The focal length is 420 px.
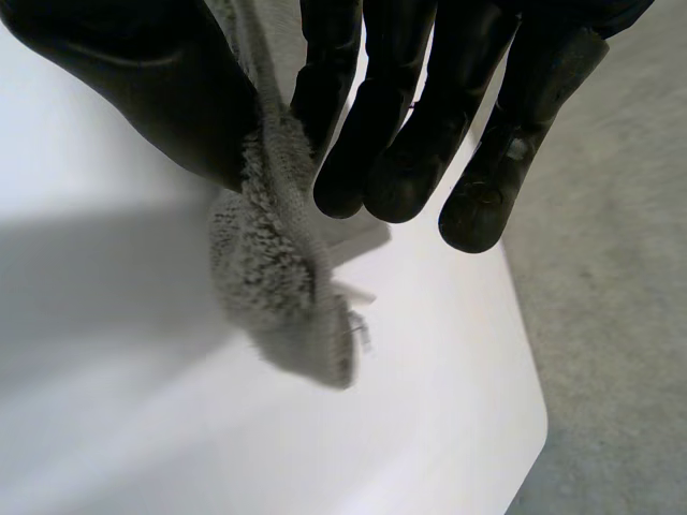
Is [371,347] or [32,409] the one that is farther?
[371,347]

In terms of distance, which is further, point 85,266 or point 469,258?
point 469,258

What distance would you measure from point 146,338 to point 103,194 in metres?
0.092

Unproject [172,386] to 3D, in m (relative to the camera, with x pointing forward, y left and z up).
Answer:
(0.262, 0.104, -0.083)

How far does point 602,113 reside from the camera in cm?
55.6

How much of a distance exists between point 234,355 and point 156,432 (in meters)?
0.067

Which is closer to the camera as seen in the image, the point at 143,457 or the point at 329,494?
the point at 143,457

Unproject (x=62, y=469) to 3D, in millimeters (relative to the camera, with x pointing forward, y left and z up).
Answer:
(216, 143, -111)

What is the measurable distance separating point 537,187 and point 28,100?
611 millimetres

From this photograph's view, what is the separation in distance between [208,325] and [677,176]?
57.5 cm

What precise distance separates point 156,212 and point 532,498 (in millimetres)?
777

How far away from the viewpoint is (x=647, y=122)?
52.8cm

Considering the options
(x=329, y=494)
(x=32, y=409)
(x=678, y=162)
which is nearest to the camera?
(x=32, y=409)

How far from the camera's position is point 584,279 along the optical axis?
23.93 inches

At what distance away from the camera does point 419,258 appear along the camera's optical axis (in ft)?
1.660

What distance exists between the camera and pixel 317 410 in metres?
0.333

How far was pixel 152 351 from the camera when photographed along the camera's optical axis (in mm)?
258

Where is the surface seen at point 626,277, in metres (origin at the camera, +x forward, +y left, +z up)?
(0.572, -0.391, -0.032)

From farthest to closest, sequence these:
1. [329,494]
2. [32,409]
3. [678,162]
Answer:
1. [678,162]
2. [329,494]
3. [32,409]

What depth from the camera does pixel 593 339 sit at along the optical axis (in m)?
0.614

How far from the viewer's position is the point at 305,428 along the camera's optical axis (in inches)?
12.70

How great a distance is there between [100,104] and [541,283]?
61.7cm

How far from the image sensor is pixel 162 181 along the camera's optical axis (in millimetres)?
284
